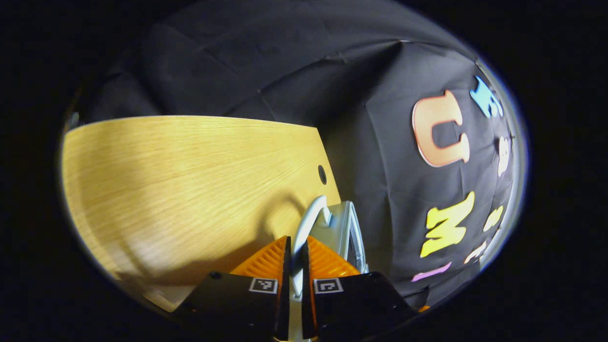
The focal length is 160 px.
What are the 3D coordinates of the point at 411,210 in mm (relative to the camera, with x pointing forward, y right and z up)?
(465, 404, -166)

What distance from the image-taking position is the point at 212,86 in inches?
13.44

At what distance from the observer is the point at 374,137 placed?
1.508 ft

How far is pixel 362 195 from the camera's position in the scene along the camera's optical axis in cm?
50.9

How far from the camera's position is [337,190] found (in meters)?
0.530

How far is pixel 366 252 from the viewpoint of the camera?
0.555 meters

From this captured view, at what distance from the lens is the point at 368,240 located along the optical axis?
0.540m

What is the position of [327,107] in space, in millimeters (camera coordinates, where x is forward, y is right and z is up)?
(476, 79, 240)

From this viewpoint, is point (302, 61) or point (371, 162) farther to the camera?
point (371, 162)

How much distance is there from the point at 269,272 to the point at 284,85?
1.763 feet

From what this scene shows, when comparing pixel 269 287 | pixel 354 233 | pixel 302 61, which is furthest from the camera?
pixel 302 61

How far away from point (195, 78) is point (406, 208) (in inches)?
33.36

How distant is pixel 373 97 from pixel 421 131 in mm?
214

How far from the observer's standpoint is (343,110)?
466mm

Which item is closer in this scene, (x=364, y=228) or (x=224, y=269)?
(x=224, y=269)

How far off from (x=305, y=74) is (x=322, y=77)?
5.5 cm

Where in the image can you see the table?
[184,175]

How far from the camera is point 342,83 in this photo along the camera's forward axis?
16.87 inches
